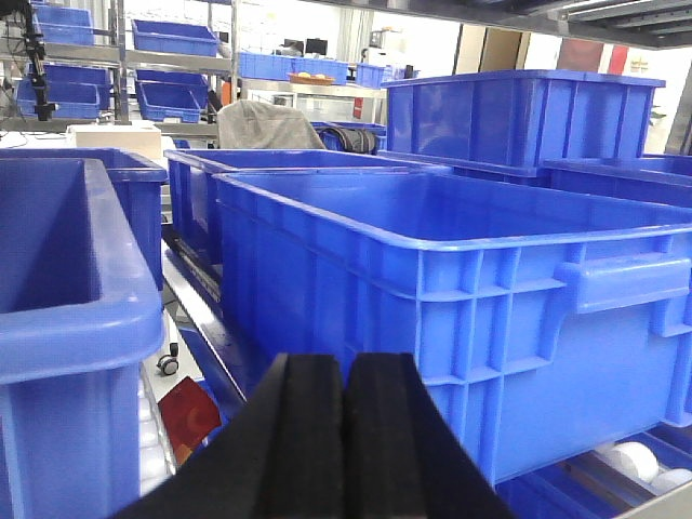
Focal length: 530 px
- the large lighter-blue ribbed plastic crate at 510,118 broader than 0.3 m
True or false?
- False.
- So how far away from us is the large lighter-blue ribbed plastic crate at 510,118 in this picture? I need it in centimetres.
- Roughly 85.4 cm from the viewpoint.
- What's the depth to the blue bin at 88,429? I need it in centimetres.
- 19.3 cm.
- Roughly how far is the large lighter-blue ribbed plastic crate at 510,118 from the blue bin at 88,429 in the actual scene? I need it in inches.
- Approximately 31.5 in.
